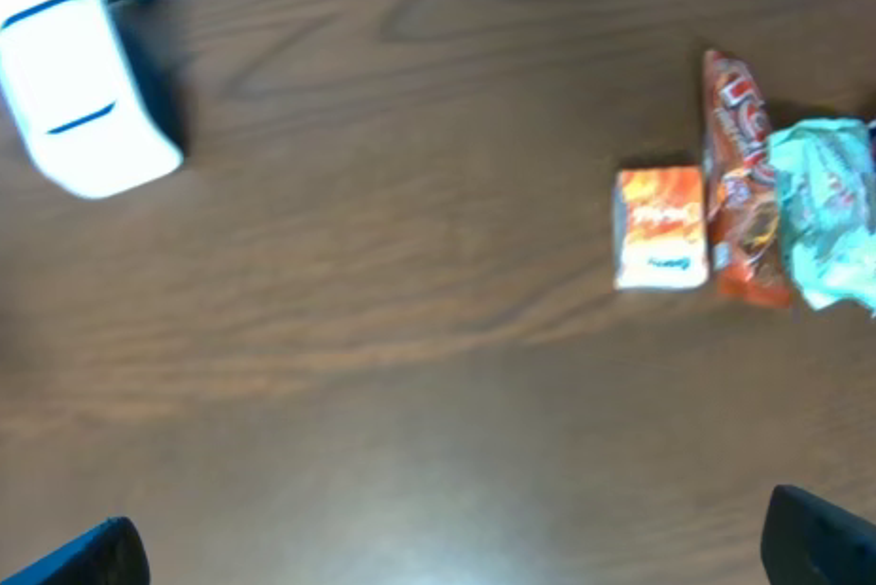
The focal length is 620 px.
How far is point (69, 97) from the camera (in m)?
0.43
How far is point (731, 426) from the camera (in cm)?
38.8
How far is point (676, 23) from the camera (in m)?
0.43
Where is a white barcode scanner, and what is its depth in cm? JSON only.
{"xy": [86, 88], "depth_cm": 43.3}
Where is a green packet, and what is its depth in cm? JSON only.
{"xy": [822, 159], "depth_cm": 35.9}
